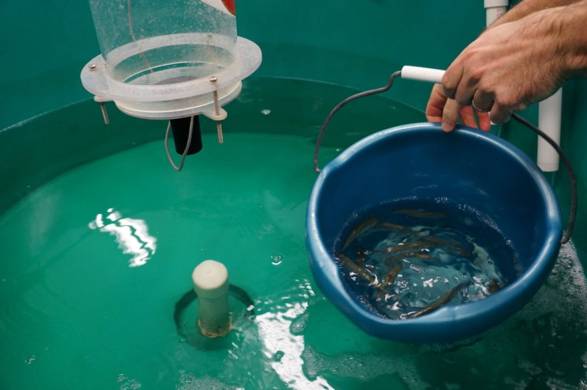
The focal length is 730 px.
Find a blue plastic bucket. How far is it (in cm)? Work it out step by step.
Location: (431, 179)
Opposite edges: (308, 208), (561, 224)
Apparent size = √((561 - 308)² + (224 - 208)²) = 254 px
Physical size ≈ 33.2 cm
Distance = focal length · physical size / apparent size = 730 · 33.2 / 254 = 95.4 cm
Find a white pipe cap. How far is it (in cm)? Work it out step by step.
Location: (210, 279)
Opposite edges: (209, 260), (212, 298)
Apparent size = √((212 - 209)² + (298 - 260)²) = 38 px
Physical size ≈ 5.0 cm
Distance = focal length · physical size / apparent size = 730 · 5.0 / 38 = 96.1 cm
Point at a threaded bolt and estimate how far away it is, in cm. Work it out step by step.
Location: (217, 113)
Opposite edges: (212, 76), (221, 143)
Apparent size = √((221 - 212)² + (143 - 76)²) = 68 px
Physical size ≈ 8.6 cm
Distance = focal length · physical size / apparent size = 730 · 8.6 / 68 = 92.3 cm
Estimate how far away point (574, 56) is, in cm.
77.1
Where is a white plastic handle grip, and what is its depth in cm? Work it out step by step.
Location: (422, 74)
Opposite edges: (402, 71), (441, 76)
Apparent size = √((441 - 402)² + (76 - 71)²) = 39 px
Physical size ≈ 4.9 cm
Distance = focal length · physical size / apparent size = 730 · 4.9 / 39 = 91.7 cm
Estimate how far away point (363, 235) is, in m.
1.009
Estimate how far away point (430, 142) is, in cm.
99.0
